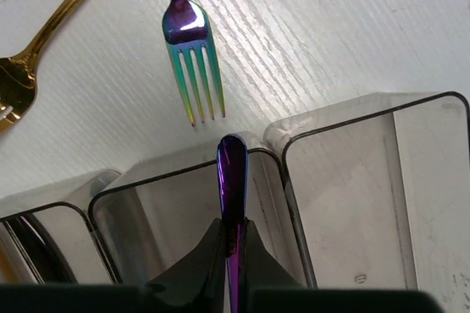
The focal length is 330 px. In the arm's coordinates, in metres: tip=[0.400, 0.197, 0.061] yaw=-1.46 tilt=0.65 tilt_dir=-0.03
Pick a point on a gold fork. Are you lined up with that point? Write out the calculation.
Gold fork: pixel (7, 79)
Going straight down, the gripper lands at: (230, 199)
Offset right in the image ≈ -0.112 m
Offset up in the image ≈ 0.065 m
Image right, in the arm's axes = (cos(yaw), sin(yaw)) = (cos(-1.46), sin(-1.46)) = (0.111, -0.994)
Image up, in the arm's axes = (-sin(yaw), cos(yaw)) = (0.994, 0.111)
Move = offset right × image right + offset up × image up = -0.112 × (0.111, -0.994) + 0.065 × (0.994, 0.111) = (0.052, 0.119) m
Goal = tip + move = (0.400, 0.197) + (0.052, 0.119) = (0.452, 0.316) m
Length of the move = √(0.052² + 0.119²) = 0.130 m
Lined up (within 0.02 m)? 0.130 ≥ 0.02, so no
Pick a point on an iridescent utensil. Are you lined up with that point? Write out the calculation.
Iridescent utensil: pixel (185, 22)
Going straight down, the gripper lands at: (230, 199)
Offset right in the image ≈ -0.022 m
Offset up in the image ≈ 0.094 m
Image right, in the arm's axes = (cos(yaw), sin(yaw)) = (cos(-1.46), sin(-1.46)) = (0.111, -0.994)
Image up, in the arm's axes = (-sin(yaw), cos(yaw)) = (0.994, 0.111)
Move = offset right × image right + offset up × image up = -0.022 × (0.111, -0.994) + 0.094 × (0.994, 0.111) = (0.091, 0.032) m
Goal = tip + move = (0.400, 0.197) + (0.091, 0.032) = (0.491, 0.229) m
Length of the move = √(0.091² + 0.032²) = 0.096 m
Lined up (within 0.02 m)? 0.096 ≥ 0.02, so no
